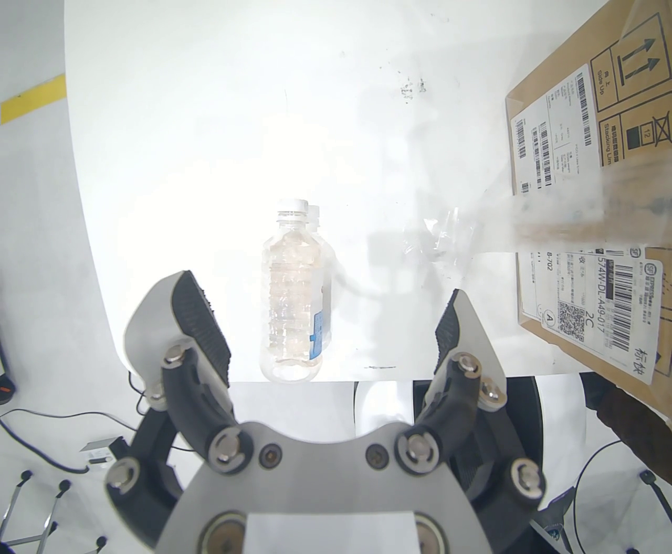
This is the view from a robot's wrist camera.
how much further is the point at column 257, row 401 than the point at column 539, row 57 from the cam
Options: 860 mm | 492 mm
860 mm
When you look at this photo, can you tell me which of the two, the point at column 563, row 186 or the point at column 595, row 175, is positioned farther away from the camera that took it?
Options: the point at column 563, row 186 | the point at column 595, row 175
the point at column 563, row 186
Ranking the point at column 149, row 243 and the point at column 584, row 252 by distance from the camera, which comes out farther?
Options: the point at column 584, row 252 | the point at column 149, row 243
the point at column 149, row 243
